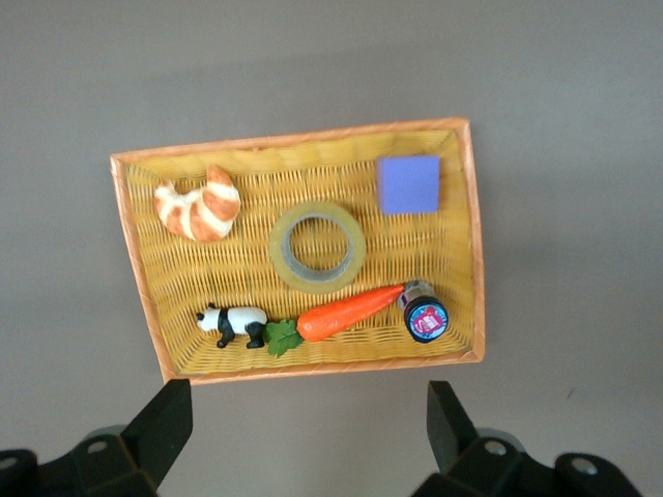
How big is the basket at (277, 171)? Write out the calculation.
True size: about 39.7 cm
Edges: (133, 270), (480, 238)
Apparent size = sqrt((480 - 133)^2 + (270 - 238)^2) = 348 px
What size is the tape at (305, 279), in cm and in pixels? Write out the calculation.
True size: about 11.2 cm
Edges: (269, 247), (366, 247)
Apparent size = 366 - 269 = 97 px
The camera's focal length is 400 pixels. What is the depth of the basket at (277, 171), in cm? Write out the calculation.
Distance = focal length * true size / apparent size = 400 * 39.7 / 348 = 45.6 cm
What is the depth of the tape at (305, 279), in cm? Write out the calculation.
Distance = focal length * true size / apparent size = 400 * 11.2 / 97 = 46.2 cm
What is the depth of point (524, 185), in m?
0.50
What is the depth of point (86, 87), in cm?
48.3
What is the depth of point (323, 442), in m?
0.58
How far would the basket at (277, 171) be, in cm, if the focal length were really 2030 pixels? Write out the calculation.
Distance = focal length * true size / apparent size = 2030 * 39.7 / 348 = 231.6 cm
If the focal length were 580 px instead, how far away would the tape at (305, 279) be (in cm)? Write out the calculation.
Distance = focal length * true size / apparent size = 580 * 11.2 / 97 = 67.0 cm
